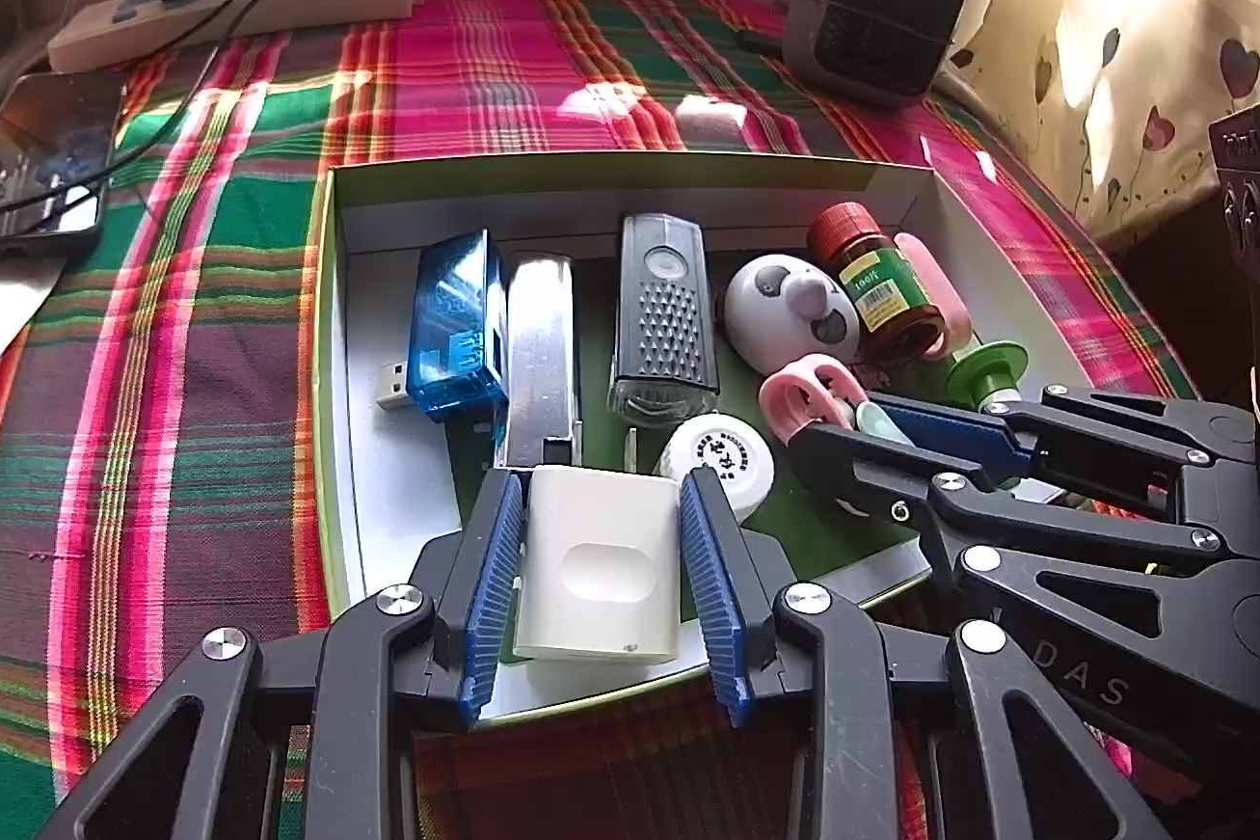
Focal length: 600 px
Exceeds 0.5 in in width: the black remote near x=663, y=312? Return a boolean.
True
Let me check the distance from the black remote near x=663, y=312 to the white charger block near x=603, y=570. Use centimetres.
About 7.4 cm
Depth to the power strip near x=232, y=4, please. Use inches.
About 10.5 in
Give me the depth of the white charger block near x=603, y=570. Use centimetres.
About 10.7 cm
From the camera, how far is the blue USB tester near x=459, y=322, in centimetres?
About 14.7 cm
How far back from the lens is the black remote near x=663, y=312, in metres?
About 0.158 m
